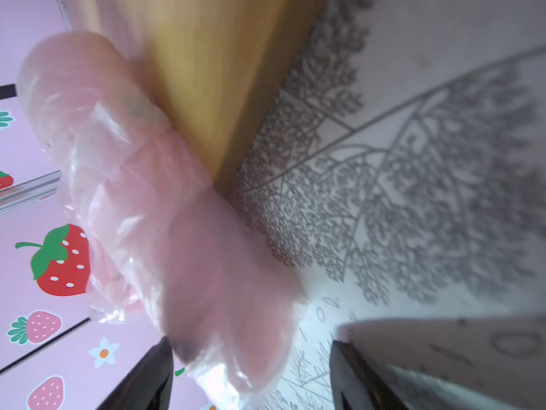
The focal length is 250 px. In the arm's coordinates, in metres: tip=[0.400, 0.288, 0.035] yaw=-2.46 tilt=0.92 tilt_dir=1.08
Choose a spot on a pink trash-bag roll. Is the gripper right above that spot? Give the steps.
Pink trash-bag roll: at (77, 107)
Going straight down, the gripper lands at: (250, 361)
Offset right in the picture ≈ -0.087 m
Offset up in the picture ≈ 0.066 m
Picture right, in the arm's axes = (cos(yaw), sin(yaw)) = (cos(-2.46), sin(-2.46)) = (-0.777, -0.630)
Picture up, in the arm's axes = (-sin(yaw), cos(yaw)) = (0.630, -0.777)
Move = offset right · picture right + offset up · picture up = -0.087 · (-0.777, -0.630) + 0.066 · (0.630, -0.777) = (0.109, 0.004) m
New position = tip + move = (0.400, 0.288) + (0.109, 0.004) = (0.509, 0.292) m
Length of the move = √(0.109² + 0.004²) = 0.109 m
Lined up (within 0.02 m)? 0.109 ≥ 0.02, so no
